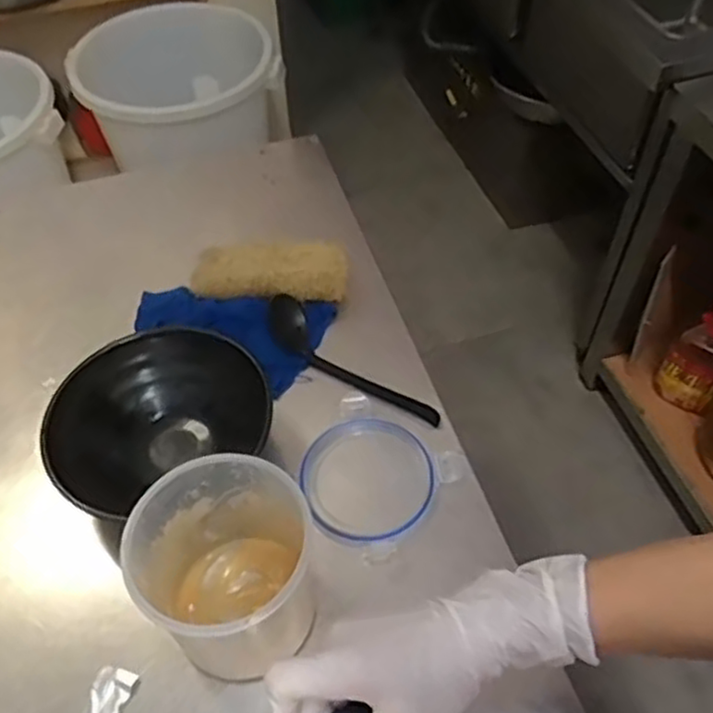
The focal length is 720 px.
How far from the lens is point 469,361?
176.9 cm

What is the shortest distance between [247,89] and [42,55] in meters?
0.69

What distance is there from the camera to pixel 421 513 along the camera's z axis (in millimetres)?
648

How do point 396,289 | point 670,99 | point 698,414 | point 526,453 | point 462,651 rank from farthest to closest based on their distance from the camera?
1. point 396,289
2. point 526,453
3. point 698,414
4. point 670,99
5. point 462,651

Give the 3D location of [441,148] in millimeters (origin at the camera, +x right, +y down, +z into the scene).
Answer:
(290, -707, 2426)

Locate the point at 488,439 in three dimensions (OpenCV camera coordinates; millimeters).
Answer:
(319, 200, 1750)

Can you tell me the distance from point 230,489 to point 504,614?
24.6 cm

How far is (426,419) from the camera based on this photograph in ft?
2.32

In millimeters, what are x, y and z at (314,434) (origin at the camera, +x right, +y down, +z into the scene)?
(-42, 77, 716)

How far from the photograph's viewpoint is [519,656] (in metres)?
0.38

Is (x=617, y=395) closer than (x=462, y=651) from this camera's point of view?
No

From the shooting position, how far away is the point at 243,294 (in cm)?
77.6

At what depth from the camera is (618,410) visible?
1668mm

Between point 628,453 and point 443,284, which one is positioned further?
point 443,284

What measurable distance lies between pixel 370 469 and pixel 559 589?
30.2cm

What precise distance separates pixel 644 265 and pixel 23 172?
1.36 meters

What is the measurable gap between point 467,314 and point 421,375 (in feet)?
3.93

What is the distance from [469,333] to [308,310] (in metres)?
1.19

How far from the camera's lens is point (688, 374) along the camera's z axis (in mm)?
1483

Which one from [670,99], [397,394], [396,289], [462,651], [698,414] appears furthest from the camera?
[396,289]

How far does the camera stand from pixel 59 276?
0.88 meters

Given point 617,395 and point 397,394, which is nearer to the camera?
point 397,394

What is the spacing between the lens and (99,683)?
0.56 metres
